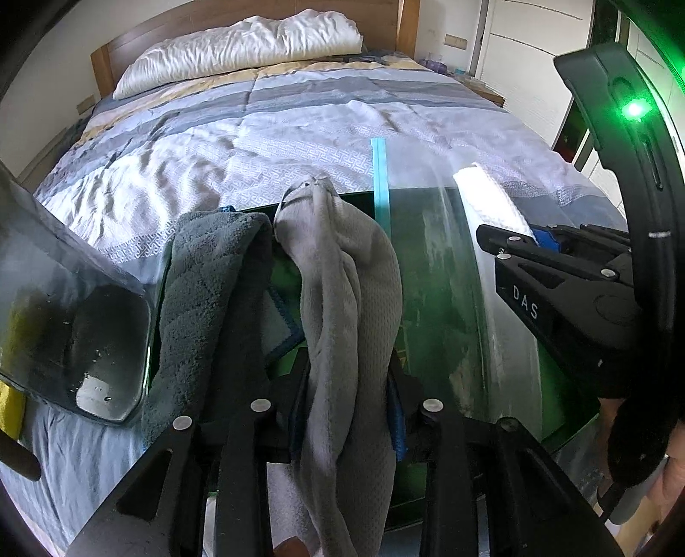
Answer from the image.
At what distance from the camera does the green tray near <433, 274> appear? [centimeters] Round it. 17cm
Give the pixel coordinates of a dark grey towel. <201, 291>
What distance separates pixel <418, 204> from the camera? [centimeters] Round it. 20cm
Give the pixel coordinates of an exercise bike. I'd need a view that shows the exercise bike, and this one doesn't.
